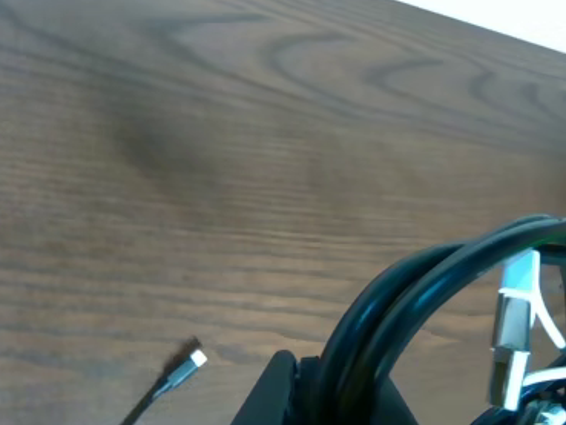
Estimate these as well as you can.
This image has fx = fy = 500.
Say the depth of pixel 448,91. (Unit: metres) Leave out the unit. 0.507
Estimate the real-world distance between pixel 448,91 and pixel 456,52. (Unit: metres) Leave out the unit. 0.059
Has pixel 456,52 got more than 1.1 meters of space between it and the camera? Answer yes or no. no
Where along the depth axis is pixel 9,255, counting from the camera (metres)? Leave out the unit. 0.302
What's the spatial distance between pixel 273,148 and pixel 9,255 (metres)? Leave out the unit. 0.195
